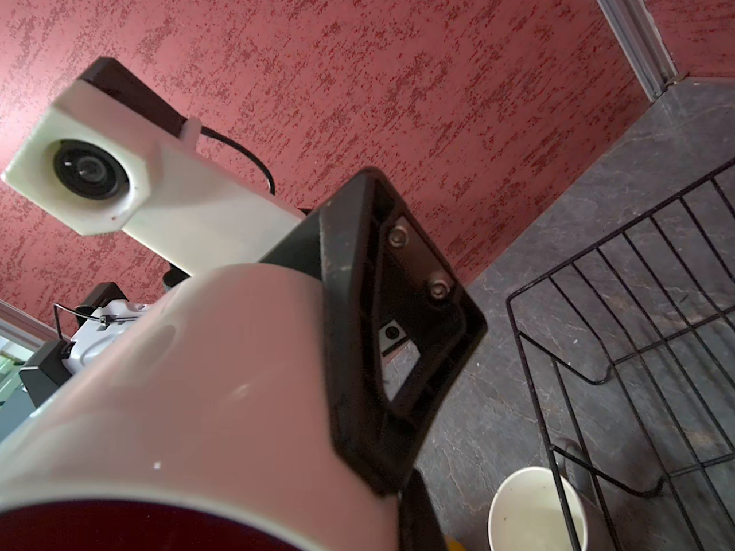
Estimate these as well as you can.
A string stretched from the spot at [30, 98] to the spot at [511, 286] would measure 74.8 centimeters.
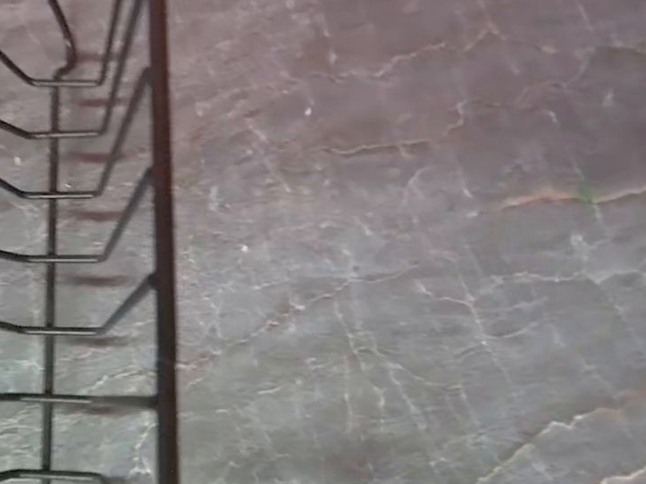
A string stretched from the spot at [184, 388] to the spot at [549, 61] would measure 19.3 centimeters.
